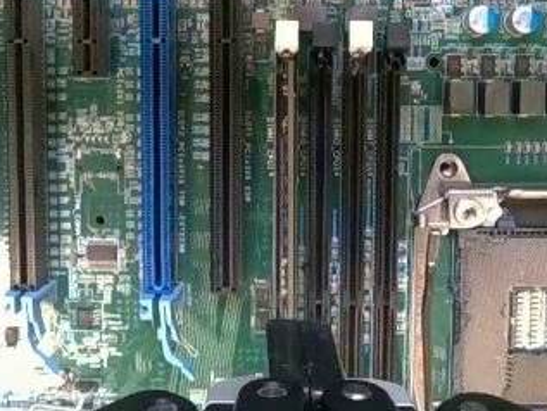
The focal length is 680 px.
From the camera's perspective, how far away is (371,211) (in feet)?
0.690

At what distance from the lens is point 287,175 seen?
208 mm

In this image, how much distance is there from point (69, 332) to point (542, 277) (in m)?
0.148

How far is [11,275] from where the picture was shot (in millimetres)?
207

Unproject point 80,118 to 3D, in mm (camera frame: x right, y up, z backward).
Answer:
(-60, 27, -207)

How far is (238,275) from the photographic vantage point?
8.32 inches

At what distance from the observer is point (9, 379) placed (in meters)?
0.221

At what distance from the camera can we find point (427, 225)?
0.211m

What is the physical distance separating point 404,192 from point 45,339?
12.2 centimetres

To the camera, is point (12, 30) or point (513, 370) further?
point (513, 370)

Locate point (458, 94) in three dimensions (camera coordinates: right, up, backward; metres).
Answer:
(0.055, 0.033, -0.201)

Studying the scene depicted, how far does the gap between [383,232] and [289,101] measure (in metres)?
0.050

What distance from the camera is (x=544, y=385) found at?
0.220 meters

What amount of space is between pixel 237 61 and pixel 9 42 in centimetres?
6.8

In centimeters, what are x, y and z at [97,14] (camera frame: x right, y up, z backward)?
(-5.2, 5.7, -19.6)

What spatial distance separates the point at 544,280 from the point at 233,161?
10.2 cm

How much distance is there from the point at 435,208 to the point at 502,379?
58 mm

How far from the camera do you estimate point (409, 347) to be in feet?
0.716

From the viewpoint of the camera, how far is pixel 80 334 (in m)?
0.219
